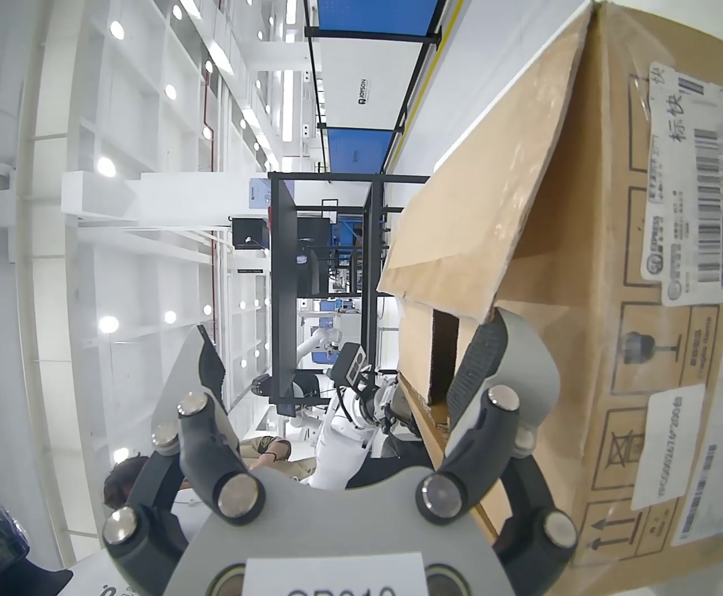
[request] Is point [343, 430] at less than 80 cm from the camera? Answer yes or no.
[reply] Yes.
